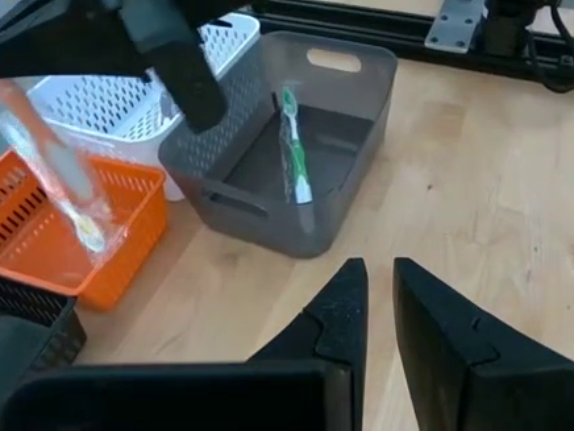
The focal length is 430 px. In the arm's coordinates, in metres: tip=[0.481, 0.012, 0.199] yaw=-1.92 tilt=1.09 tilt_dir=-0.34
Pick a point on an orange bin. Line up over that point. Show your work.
Orange bin: at (37, 226)
Where the gripper would land: below the image
Offset right in the image ≈ -0.279 m
Offset up in the image ≈ 0.174 m
Image right, in the arm's axes = (cos(yaw), sin(yaw)) = (cos(-1.92), sin(-1.92)) = (-0.342, -0.940)
Image up, in the arm's axes = (-sin(yaw), cos(yaw)) = (0.940, -0.342)
Move = offset right × image right + offset up × image up = -0.279 × (-0.342, -0.940) + 0.174 × (0.940, -0.342) = (0.259, 0.203) m
Target = tip + move = (0.481, 0.012) + (0.259, 0.203) = (0.740, 0.215) m
Distance to move = √(0.259² + 0.203²) = 0.329 m
Lined up to begin with (within 0.02 m)? 0.329 ≥ 0.02, so no
